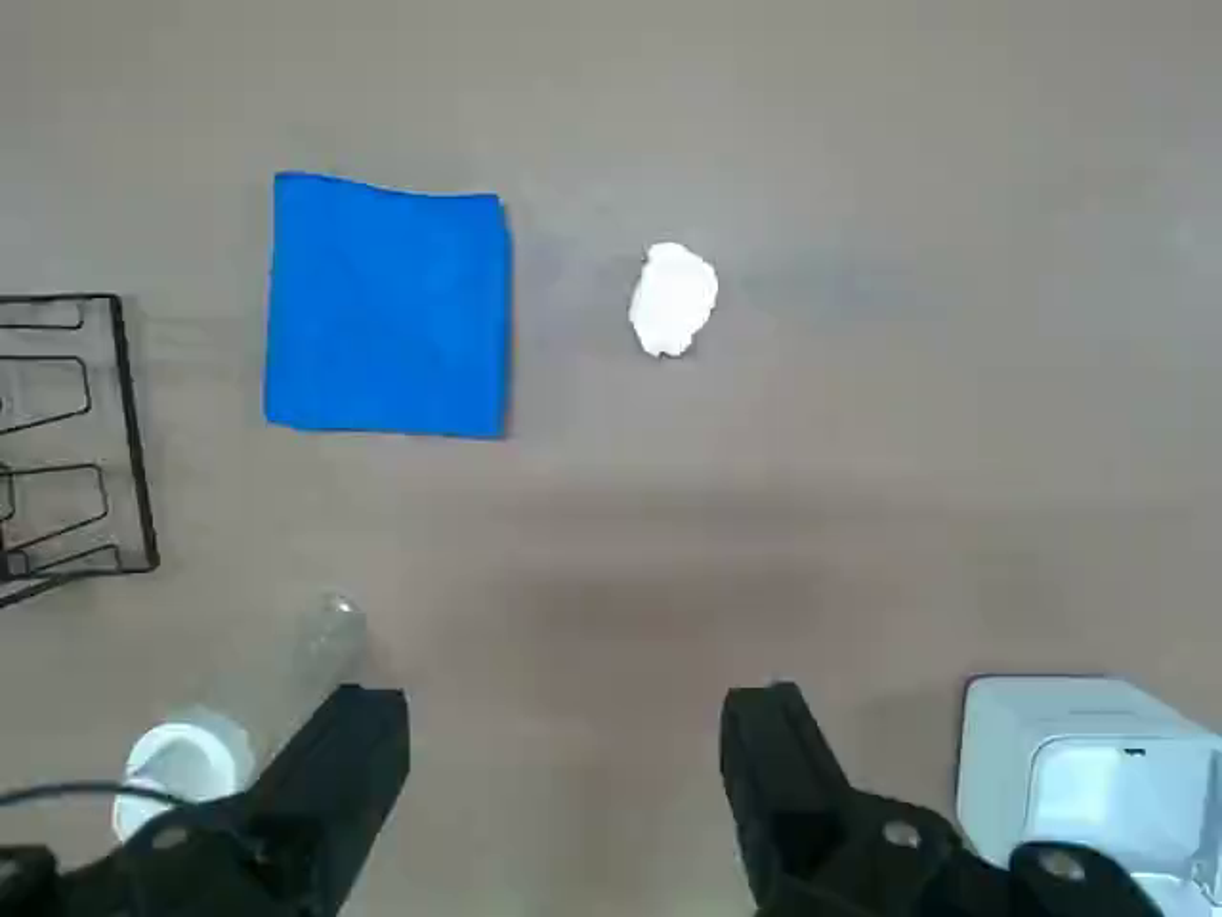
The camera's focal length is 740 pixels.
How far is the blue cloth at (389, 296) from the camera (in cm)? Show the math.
Actual size ≈ 18.0 cm
Edge pixels: (383, 431), (395, 192)
Size in pixels = √((395 - 383)² + (431 - 192)²) = 239 px
Depth = focal length × actual size / size in pixels = 740 × 18.0 / 239 = 55.7 cm
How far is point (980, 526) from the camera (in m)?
0.609
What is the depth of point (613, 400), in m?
0.595
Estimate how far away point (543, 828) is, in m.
0.652
